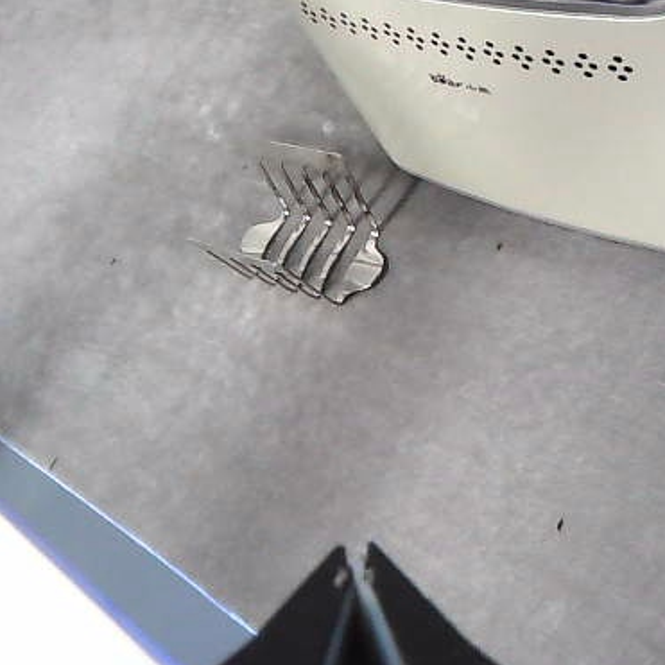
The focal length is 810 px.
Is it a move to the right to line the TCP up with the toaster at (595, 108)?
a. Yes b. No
a
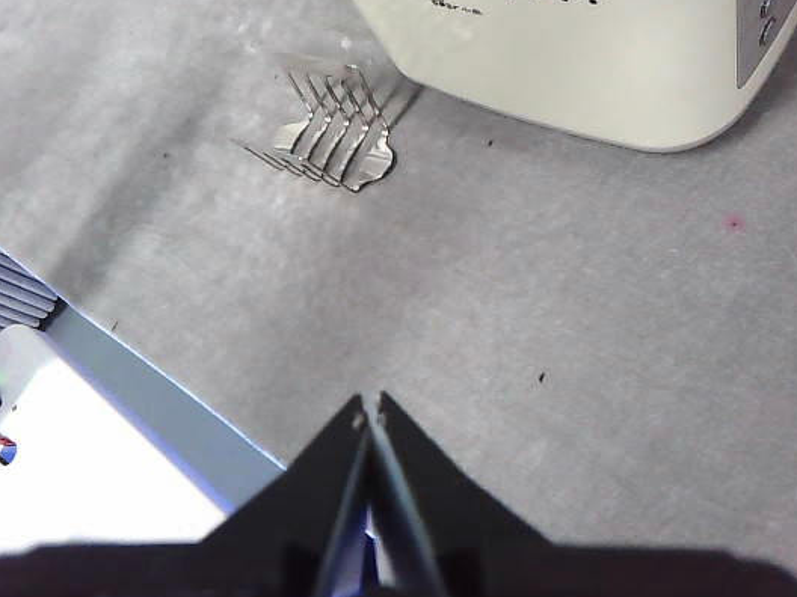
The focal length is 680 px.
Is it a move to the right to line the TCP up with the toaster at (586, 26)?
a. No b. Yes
b
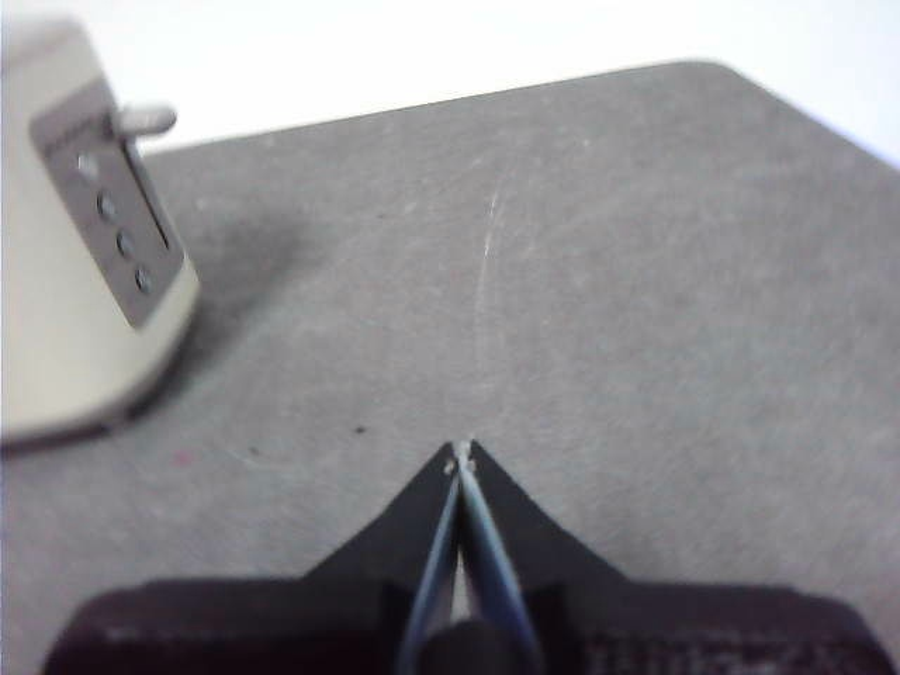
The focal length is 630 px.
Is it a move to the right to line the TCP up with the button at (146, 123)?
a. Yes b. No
b
